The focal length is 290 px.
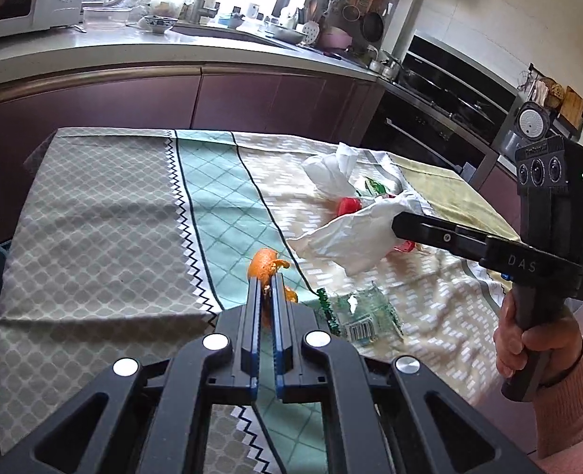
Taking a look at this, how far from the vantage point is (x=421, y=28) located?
5.415ft

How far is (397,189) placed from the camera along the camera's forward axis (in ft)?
1.56

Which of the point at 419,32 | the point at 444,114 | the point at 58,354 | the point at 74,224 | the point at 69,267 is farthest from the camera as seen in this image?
the point at 419,32

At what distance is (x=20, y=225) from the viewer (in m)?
0.16

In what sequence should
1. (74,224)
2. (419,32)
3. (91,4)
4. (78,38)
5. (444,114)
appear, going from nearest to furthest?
(74,224) → (78,38) → (91,4) → (444,114) → (419,32)

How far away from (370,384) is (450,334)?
26.1 cm

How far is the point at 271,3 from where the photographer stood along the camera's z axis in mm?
1382

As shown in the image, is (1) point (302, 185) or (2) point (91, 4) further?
(2) point (91, 4)

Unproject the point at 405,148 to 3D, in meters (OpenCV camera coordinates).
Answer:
(0.739, -0.546, 1.688)

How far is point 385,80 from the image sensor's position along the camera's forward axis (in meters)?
1.58

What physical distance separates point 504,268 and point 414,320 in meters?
0.14

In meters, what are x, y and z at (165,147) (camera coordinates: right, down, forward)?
(-0.153, -0.108, 0.320)

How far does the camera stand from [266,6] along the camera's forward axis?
1375mm

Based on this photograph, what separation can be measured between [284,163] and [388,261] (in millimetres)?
195

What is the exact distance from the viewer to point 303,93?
1.02 metres

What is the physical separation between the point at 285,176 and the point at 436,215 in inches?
11.43

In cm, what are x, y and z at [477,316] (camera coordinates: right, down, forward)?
(24.4, 10.8, 31.3)

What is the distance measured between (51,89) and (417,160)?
1836 millimetres

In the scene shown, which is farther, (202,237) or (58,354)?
(202,237)

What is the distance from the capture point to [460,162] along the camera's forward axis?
5.116ft

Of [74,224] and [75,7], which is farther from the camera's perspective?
[75,7]

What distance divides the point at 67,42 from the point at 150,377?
0.57 m

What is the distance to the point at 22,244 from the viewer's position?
0.507 feet
